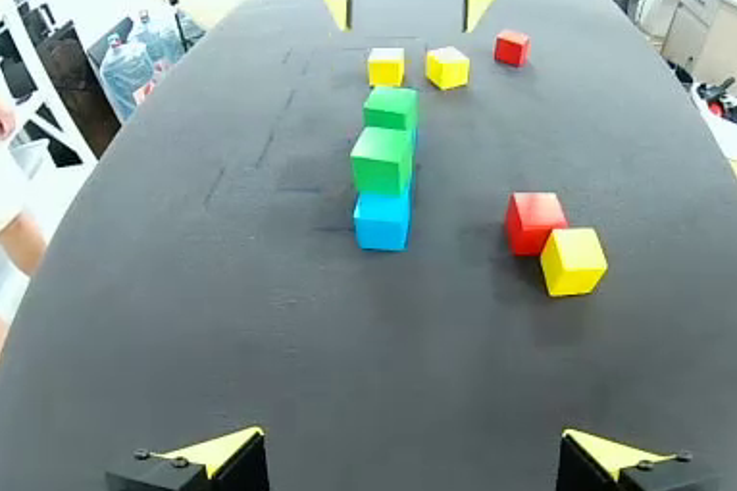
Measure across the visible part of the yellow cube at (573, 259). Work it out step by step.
Actual size ~ 4.0 cm
Edges: (570, 227), (577, 293)
Size in pixels = sqrt((577 - 570)**2 + (293 - 227)**2) = 66 px
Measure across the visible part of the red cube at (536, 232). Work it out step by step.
Actual size ~ 4.0 cm
Edges: (536, 193), (536, 255)
Size in pixels = 255 - 193 = 62 px
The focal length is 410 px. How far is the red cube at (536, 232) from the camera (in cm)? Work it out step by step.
Distance = focal length * actual size / size in pixels = 410 * 4.0 / 62 = 26.5 cm
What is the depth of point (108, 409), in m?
0.203
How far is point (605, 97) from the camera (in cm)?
36.6
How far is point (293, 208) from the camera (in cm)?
28.3
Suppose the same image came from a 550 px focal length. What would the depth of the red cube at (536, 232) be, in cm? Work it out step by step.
Distance = focal length * actual size / size in pixels = 550 * 4.0 / 62 = 35.5 cm
